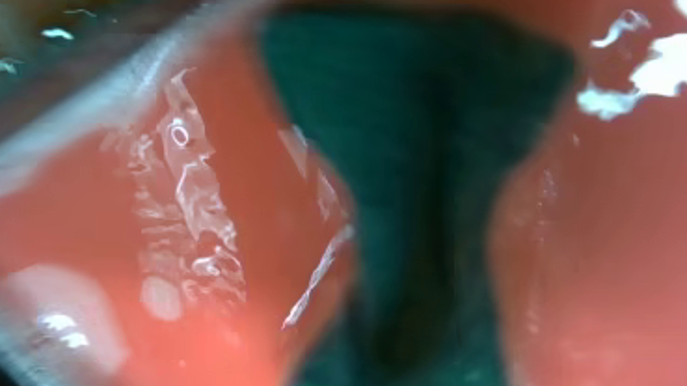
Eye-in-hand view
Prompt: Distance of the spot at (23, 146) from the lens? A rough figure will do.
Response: 12cm.

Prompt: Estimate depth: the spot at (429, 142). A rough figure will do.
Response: 10cm.

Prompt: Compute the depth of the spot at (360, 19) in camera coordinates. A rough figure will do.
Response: 10cm.

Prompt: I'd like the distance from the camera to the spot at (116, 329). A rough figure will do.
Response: 14cm.

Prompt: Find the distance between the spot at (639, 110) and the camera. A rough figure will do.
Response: 10cm.

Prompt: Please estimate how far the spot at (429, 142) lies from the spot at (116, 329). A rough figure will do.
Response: 8cm.

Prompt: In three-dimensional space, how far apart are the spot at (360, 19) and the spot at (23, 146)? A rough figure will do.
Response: 7cm.

